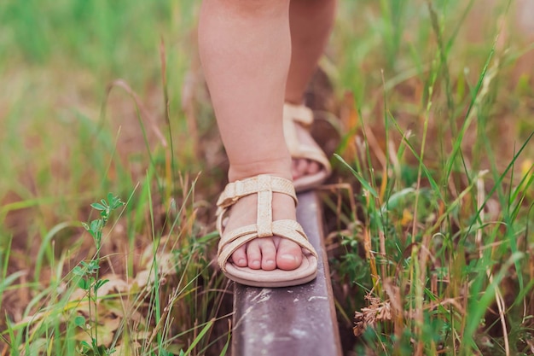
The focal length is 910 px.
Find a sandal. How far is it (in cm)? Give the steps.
Location: (263, 231)
Edge pixels: (241, 180), (283, 286)
Apparent size = √((283 − 241)² + (286 − 180)²) = 114 px
Real size ≈ 7.5 cm
Distance from the camera = focal length × real size / apparent size = 910 × 7.5 / 114 = 59.9 cm
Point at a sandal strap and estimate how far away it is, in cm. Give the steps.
Location: (252, 234)
Edge pixels: (218, 246), (304, 232)
Apparent size = √((304 − 218)² + (246 − 232)²) = 87 px
Real size ≈ 5.7 cm
Distance from the camera = focal length × real size / apparent size = 910 × 5.7 / 87 = 59.6 cm
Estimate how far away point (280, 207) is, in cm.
62.1
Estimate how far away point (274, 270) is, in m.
0.583
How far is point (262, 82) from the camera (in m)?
0.621
